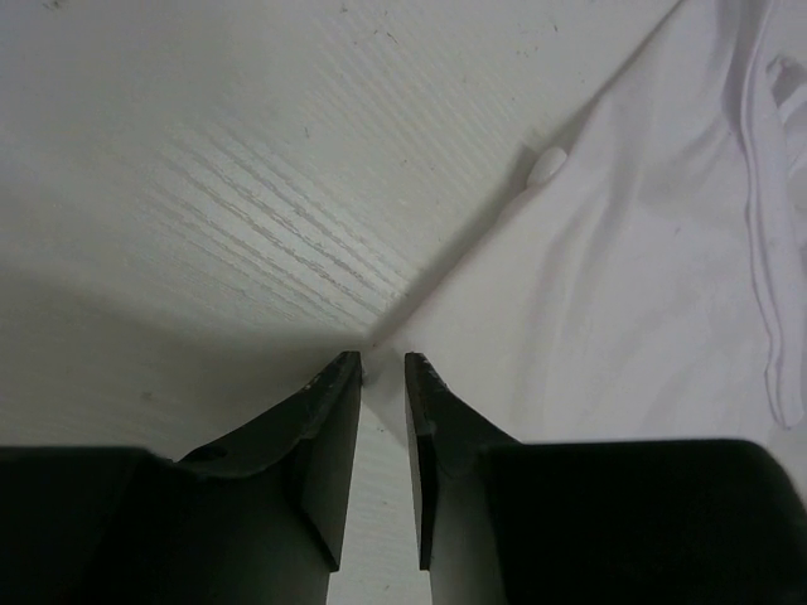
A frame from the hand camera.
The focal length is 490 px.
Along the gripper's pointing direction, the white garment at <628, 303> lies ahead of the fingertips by 7.3 cm.
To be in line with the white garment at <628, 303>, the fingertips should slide 12.0 cm to the right.
